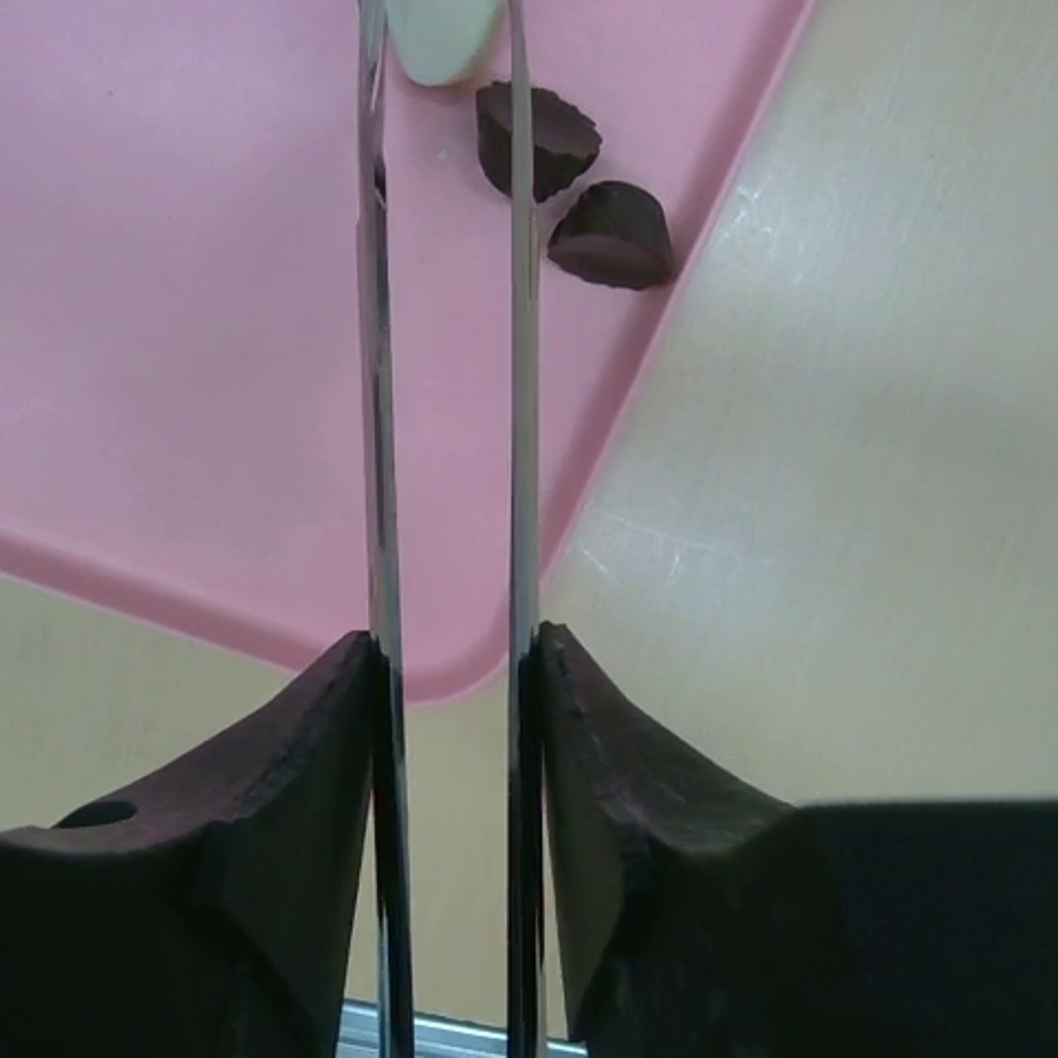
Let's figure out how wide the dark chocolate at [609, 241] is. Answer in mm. 27 mm
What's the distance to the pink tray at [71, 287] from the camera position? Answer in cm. 22.1 cm
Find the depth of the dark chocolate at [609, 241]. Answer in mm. 203 mm
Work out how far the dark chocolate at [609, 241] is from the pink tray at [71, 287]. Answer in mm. 136 mm
